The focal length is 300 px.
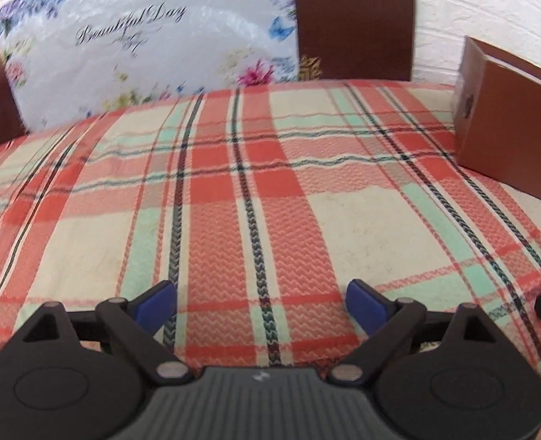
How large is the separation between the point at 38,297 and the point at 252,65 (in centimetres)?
37.7

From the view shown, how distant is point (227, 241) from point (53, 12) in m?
0.423

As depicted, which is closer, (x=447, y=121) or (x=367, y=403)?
(x=367, y=403)

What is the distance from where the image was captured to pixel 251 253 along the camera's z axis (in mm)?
166

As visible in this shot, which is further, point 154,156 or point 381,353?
point 154,156

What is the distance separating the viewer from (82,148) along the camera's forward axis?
27.0 centimetres

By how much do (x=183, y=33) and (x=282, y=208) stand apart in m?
0.304

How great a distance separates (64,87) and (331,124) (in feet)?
1.275

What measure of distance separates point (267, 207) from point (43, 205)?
0.199m

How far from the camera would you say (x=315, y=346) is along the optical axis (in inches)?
4.89

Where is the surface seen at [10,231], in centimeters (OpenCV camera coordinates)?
(-22.4, 1.1, 18.3)

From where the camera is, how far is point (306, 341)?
126 millimetres

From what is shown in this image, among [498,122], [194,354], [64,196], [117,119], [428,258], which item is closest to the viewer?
[194,354]

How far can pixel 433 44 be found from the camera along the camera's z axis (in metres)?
0.394

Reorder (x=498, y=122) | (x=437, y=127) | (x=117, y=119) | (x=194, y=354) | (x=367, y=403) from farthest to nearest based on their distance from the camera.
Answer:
(x=117, y=119) > (x=437, y=127) > (x=498, y=122) > (x=194, y=354) > (x=367, y=403)

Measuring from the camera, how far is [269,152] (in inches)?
9.65

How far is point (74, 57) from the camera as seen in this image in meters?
0.309

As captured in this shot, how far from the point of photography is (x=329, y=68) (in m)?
0.394

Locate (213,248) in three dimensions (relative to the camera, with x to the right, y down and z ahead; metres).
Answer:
(-0.033, 0.017, 0.169)

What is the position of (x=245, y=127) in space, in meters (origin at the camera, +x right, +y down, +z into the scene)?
(-0.024, -0.090, 0.280)

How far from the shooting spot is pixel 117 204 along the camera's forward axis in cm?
20.2

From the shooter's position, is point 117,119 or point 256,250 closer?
point 256,250

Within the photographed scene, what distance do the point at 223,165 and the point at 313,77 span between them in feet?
0.852
